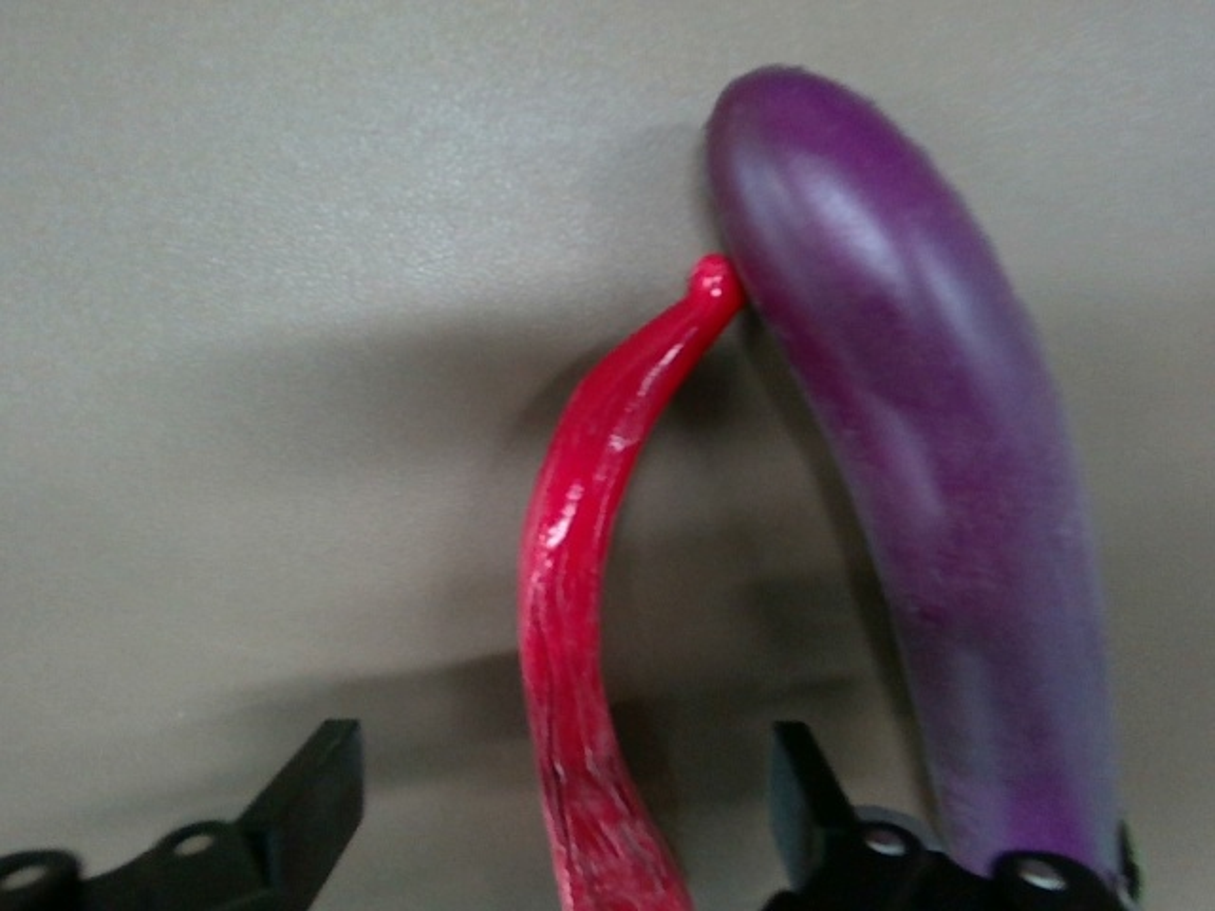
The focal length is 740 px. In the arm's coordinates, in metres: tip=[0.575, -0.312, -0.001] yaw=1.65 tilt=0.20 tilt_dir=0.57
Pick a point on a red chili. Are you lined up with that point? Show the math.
Red chili: pixel (614, 864)
Going straight down, the gripper lands at: (567, 741)
Error right in the image: about 0.008 m
Error up in the image: about -0.021 m
Image right, in the arm's axes = (cos(yaw), sin(yaw)) = (cos(1.65), sin(1.65)) = (-0.079, 0.997)
Image up, in the arm's axes = (-sin(yaw), cos(yaw)) = (-0.997, -0.079)
Move = error right * image right + error up * image up = 0.008 * (-0.079, 0.997) + (-0.021) * (-0.997, -0.079) = (0.020, 0.010) m
Goal = tip + move = (0.575, -0.312) + (0.020, 0.010) = (0.595, -0.302) m
Length of the move = sqrt(0.020^2 + 0.010^2) = 0.022 m
Lined up (within 0.02 m)? 0.022 >= 0.02, so no
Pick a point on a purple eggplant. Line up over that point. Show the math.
Purple eggplant: pixel (870, 274)
Going straight down, the gripper lands at: (567, 741)
Error right in the image: about 0.053 m
Error up in the image: about 0.100 m
Image right, in the arm's axes = (cos(yaw), sin(yaw)) = (cos(1.65), sin(1.65)) = (-0.079, 0.997)
Image up, in the arm's axes = (-sin(yaw), cos(yaw)) = (-0.997, -0.079)
Move = error right * image right + error up * image up = 0.053 * (-0.079, 0.997) + 0.100 * (-0.997, -0.079) = (-0.104, 0.045) m
Goal = tip + move = (0.575, -0.312) + (-0.104, 0.045) = (0.471, -0.267) m
Length of the move = sqrt((-0.104)^2 + 0.045^2) = 0.113 m
Lined up to begin with (within 0.02 m)? 0.113 >= 0.02, so no
